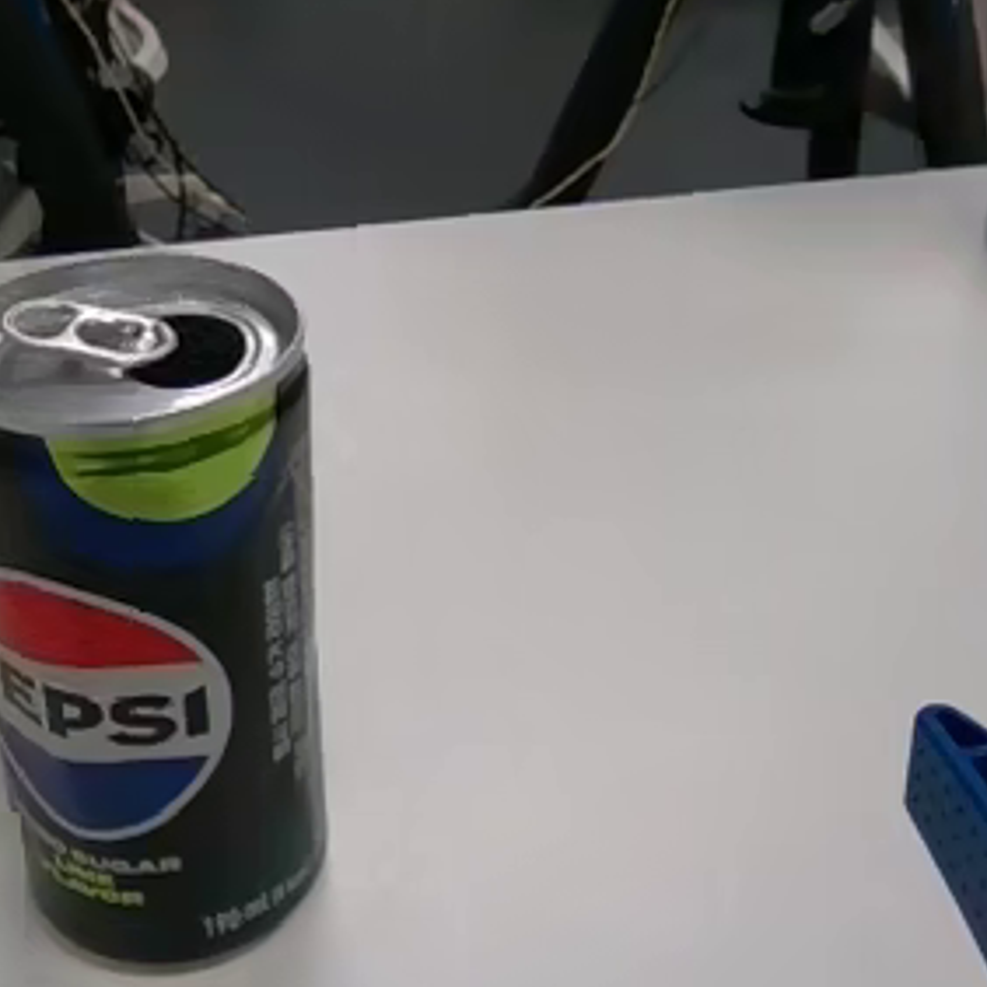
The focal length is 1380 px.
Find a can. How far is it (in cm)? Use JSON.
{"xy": [134, 491], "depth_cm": 17.7}
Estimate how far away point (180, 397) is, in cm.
17.8
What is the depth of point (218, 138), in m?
3.199
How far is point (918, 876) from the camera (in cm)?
23.3
